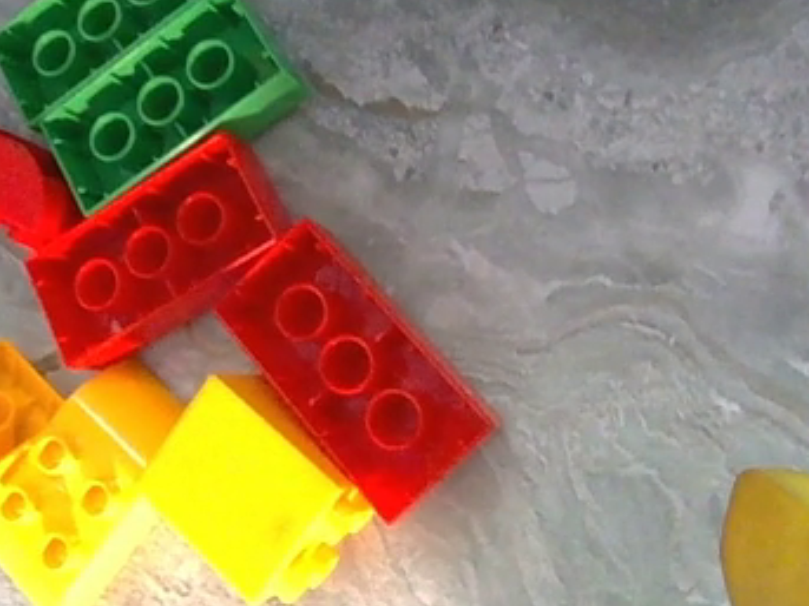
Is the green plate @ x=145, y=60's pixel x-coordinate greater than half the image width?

No.

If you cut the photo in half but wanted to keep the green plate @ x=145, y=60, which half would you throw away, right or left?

Right.

